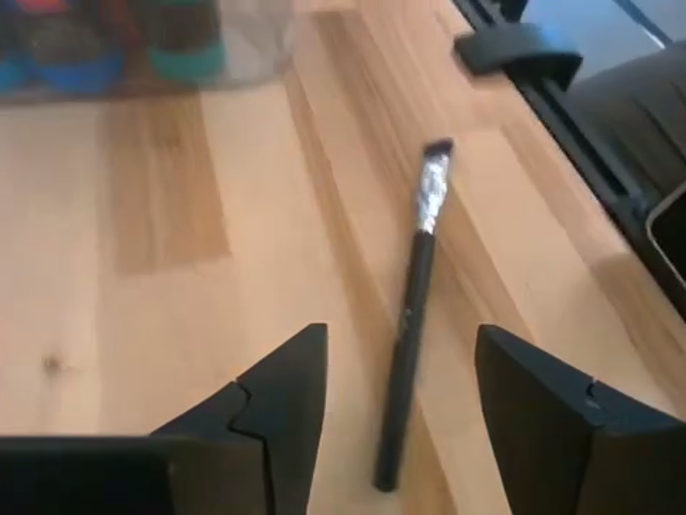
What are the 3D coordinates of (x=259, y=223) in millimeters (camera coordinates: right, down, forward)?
(-30, -12, 171)

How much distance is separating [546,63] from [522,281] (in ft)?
0.41

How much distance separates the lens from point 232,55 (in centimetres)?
21.9

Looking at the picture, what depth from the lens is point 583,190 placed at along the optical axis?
18.6 centimetres

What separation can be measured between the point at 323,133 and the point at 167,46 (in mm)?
77

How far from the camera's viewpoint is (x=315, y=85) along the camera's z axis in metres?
0.22

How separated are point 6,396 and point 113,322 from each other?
3.4 centimetres

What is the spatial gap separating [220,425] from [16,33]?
204 mm

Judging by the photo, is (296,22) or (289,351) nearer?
(289,351)

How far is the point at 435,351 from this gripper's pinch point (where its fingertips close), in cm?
4.2

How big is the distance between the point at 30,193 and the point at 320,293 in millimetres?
117

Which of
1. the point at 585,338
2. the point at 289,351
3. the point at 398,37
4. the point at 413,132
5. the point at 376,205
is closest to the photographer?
the point at 289,351

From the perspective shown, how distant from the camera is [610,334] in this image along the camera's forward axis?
151 mm

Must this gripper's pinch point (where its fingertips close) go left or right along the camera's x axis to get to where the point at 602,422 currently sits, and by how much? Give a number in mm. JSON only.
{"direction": "right", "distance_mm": 21}

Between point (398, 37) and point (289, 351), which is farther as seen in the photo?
point (398, 37)

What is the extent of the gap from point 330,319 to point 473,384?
0.161ft

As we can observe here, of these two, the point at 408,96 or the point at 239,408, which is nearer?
the point at 239,408

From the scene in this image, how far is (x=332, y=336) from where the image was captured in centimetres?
14.8

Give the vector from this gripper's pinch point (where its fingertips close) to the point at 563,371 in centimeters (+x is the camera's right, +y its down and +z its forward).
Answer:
(2.4, 0.0, -3.1)

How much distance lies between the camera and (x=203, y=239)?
167 millimetres

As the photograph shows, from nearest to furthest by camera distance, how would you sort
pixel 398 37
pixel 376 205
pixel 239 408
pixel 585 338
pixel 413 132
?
pixel 239 408 < pixel 585 338 < pixel 376 205 < pixel 413 132 < pixel 398 37

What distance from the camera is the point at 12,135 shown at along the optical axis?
192mm

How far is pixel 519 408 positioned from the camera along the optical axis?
0.264 ft

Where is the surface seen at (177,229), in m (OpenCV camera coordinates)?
(-0.059, -0.010, 0.169)

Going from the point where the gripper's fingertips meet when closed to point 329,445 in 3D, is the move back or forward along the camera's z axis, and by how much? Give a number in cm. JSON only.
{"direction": "forward", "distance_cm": 2.1}

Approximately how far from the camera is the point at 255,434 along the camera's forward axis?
0.192 feet

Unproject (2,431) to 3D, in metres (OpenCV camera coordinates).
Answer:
(-0.094, 0.048, 0.129)
